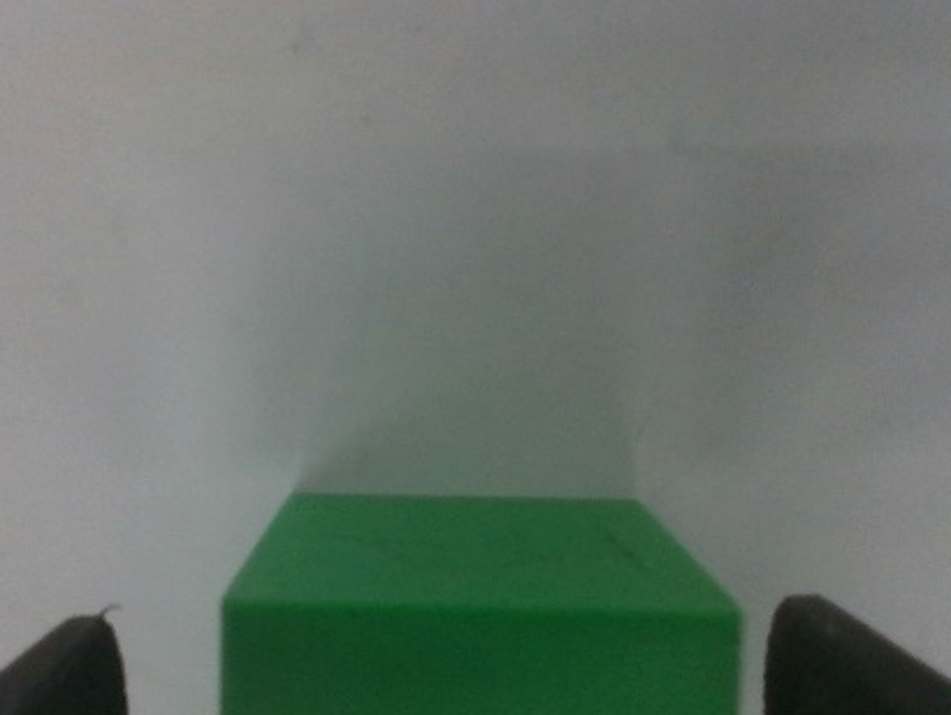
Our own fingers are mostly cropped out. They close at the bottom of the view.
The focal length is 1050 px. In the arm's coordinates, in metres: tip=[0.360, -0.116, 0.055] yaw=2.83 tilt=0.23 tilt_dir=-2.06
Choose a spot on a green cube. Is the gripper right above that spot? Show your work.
Green cube: pixel (478, 676)
Spot straight below the gripper: (442, 692)
Error right in the picture ≈ 0.003 m
Error up in the picture ≈ 0.006 m
Picture right, in the arm's axes = (cos(yaw), sin(yaw)) = (cos(2.83), sin(2.83)) = (-0.952, 0.307)
Picture up, in the arm's axes = (-sin(yaw), cos(yaw)) = (-0.307, -0.952)
Move = error right · picture right + error up · picture up = 0.003 · (-0.952, 0.307) + 0.006 · (-0.307, -0.952) = (-0.005, -0.005) m
New position = tip + move = (0.360, -0.116) + (-0.005, -0.005) = (0.355, -0.121) m
Distance to move = √((-0.005)² + (-0.005)²) = 0.007 m
Lined up (within 0.02 m)? 0.007 < 0.02, so yes
